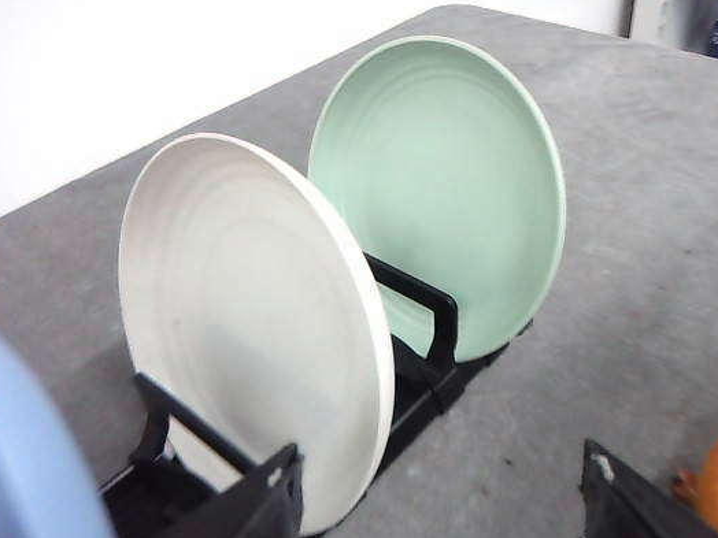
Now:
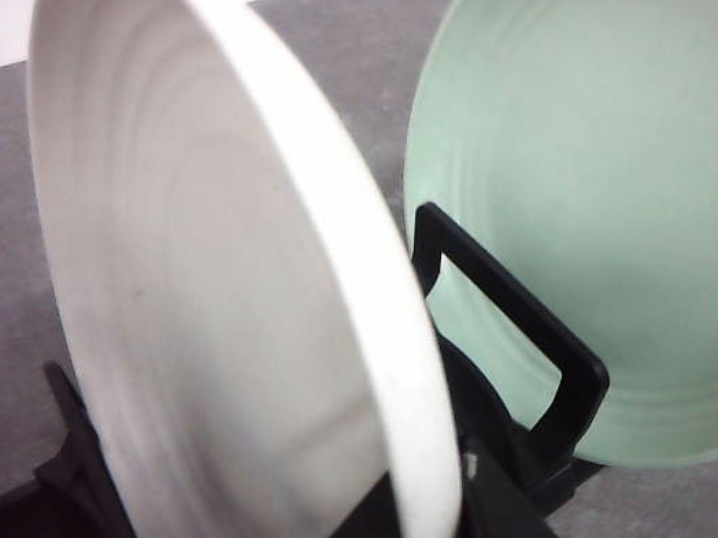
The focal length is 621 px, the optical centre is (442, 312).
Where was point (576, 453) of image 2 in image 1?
[456, 359]
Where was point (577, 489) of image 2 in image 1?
[466, 386]
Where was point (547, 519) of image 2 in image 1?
[451, 411]
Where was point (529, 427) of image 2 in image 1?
[426, 356]
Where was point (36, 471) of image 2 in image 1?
[131, 456]
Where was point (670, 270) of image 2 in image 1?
[478, 241]
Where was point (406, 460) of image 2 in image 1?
moved
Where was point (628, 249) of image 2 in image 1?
[455, 237]
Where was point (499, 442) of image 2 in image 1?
[412, 368]
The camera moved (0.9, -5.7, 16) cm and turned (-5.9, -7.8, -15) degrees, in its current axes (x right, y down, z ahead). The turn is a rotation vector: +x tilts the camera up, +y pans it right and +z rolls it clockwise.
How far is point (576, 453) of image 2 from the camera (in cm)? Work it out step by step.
Same point in image 1: (456, 359)
Lens distortion: small
With the camera's turn undone = (456, 359) rotated by (5.9, 7.8, 15) degrees = (536, 309)
Disparity in y = 309 - 453 = -144 px
Pixels from centre = 309 - 312 = -3 px
Depth = (focal length * move down - pixels from centre * move ahead) / disparity = (621 * (-5.7) - (-3) * 16) / (-144) = (-3539.7 - (-48)) / (-144) = -3491.7 / (-144) = 24.2 cm
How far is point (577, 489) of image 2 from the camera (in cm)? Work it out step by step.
Same point in image 1: (466, 386)
Lens distortion: small
With the camera's turn undone = (466, 386) rotated by (5.9, 7.8, 15) degrees = (538, 338)
Disparity in y = 338 - 489 = -151 px
Pixels from centre = 338 - 312 = 26 px
Depth = (focal length * move down - pixels from centre * move ahead) / disparity = (621 * (-5.7) - 26 * 16) / (-151) = (-3539.7 - 416) / (-151) = -3955.7 / (-151) = 26.2 cm
